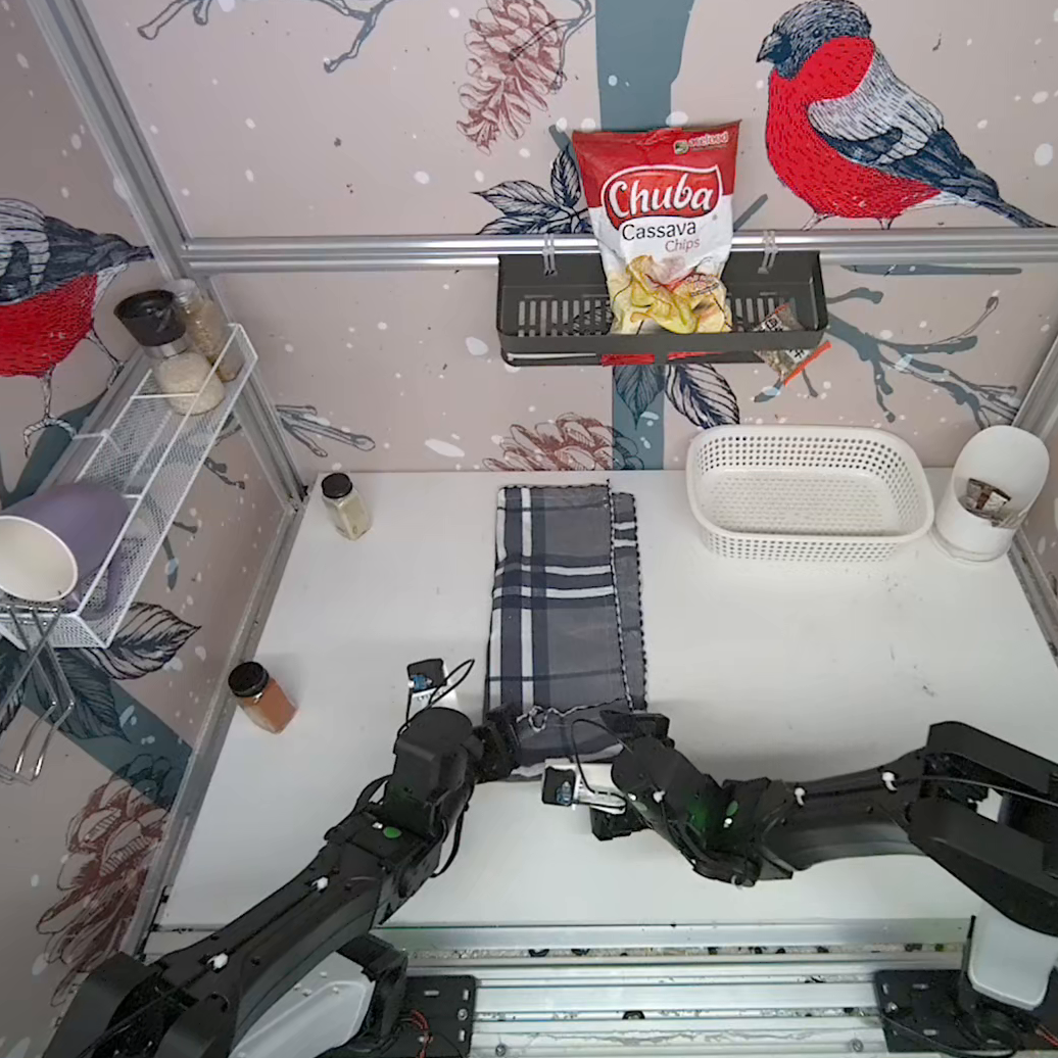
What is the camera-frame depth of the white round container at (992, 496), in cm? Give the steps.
Edge pixels: (975, 564), (1009, 428)
True span ≈ 20.4 cm
Apparent span = sqrt((1009 - 975)^2 + (564 - 428)^2) = 140 px
Focal length ≈ 740 px
Depth = focal length * true span / apparent span = 740 * 20.4 / 140 = 107.8 cm
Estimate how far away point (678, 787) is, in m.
0.663
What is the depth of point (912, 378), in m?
1.162
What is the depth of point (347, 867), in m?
0.592
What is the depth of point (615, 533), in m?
1.154
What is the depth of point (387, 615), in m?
1.079
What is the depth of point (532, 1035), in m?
0.740
